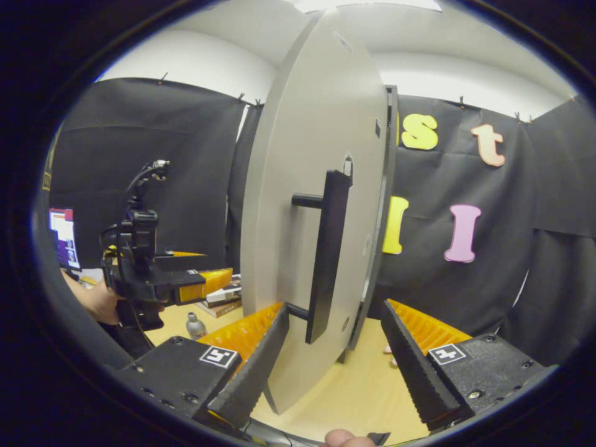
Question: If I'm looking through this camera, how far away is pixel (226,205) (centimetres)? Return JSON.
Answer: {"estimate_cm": 115.1}

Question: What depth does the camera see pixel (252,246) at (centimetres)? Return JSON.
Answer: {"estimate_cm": 13.7}

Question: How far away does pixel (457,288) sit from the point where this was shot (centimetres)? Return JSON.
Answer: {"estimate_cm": 60.0}

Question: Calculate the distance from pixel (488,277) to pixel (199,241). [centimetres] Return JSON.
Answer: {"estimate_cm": 146.6}

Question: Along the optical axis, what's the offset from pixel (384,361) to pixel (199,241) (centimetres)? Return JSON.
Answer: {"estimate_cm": 58.5}

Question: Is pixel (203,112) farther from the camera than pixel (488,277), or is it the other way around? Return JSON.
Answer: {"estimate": "pixel (203,112)"}

